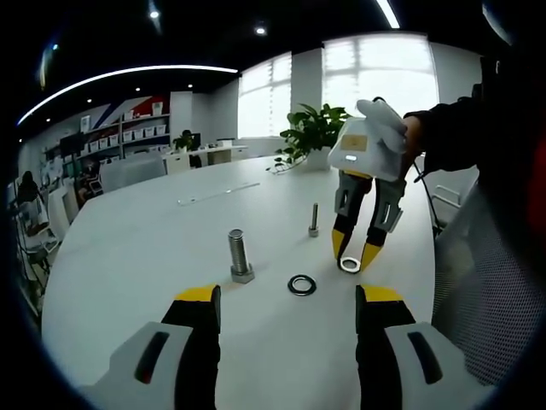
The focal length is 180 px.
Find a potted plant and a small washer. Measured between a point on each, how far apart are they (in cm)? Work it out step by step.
Potted plant: at (311, 137), depth: about 82.7 cm
Small washer: at (300, 278), depth: about 22.4 cm
Offset across the image: about 45.6 cm
Depth offset = 82.7 - 22.4 = 60.3 cm
Straight-line distance = sqrt(offset across the image^2 + depth offset^2) = sqrt(45.6^2 + 60.3^2) = 75.6 cm
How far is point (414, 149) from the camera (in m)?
0.170
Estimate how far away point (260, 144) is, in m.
3.772
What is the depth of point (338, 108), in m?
0.795
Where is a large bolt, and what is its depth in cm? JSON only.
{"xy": [241, 269], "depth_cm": 21.3}
